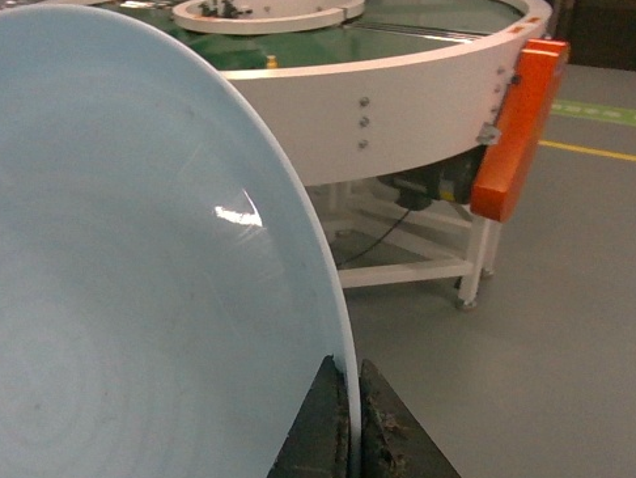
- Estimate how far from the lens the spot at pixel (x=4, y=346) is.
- 13.7 centimeters
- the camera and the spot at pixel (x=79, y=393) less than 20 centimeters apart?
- yes
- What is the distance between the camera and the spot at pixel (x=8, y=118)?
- 13.9 centimeters
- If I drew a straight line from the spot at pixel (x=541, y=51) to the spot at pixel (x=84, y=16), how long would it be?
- 129.1 centimeters
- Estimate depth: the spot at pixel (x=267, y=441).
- 10.1 centimeters
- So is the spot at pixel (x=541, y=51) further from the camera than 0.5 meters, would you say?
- yes
